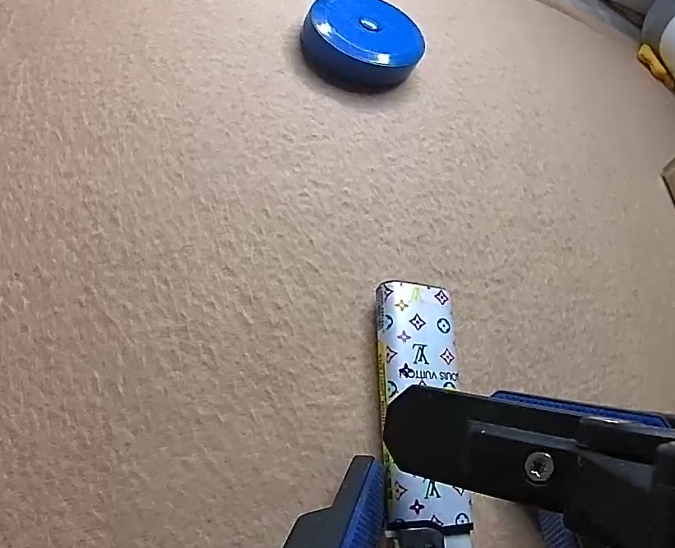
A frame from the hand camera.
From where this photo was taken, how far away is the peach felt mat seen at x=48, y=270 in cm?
In this image, the depth of the peach felt mat seen at x=48, y=270 is roughly 12.1 cm.

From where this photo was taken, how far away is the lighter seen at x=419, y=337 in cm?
In this image, the depth of the lighter seen at x=419, y=337 is roughly 13.5 cm.

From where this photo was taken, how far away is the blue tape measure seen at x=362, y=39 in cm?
In this image, the depth of the blue tape measure seen at x=362, y=39 is roughly 18.0 cm.

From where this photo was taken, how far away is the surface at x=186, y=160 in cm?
In this image, the depth of the surface at x=186, y=160 is roughly 14.8 cm.

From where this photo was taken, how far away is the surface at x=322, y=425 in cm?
In this image, the depth of the surface at x=322, y=425 is roughly 12.7 cm.

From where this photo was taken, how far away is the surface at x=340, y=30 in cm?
In this image, the depth of the surface at x=340, y=30 is roughly 17.9 cm.

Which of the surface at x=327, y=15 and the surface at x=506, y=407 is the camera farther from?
Between the surface at x=327, y=15 and the surface at x=506, y=407, the object deeper in the scene is the surface at x=327, y=15.

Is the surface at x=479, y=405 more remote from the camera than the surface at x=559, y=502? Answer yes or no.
Yes

